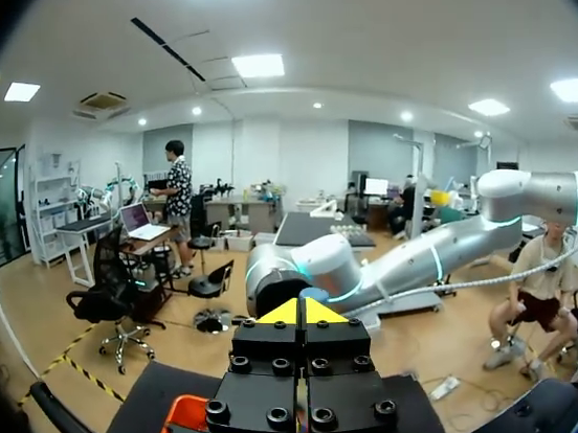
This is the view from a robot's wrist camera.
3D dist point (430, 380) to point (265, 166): 4.45 m
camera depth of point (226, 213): 3.53 m
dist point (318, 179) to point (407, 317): 3.64 m
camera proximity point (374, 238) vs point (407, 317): point (407, 317)
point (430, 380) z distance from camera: 0.93 m
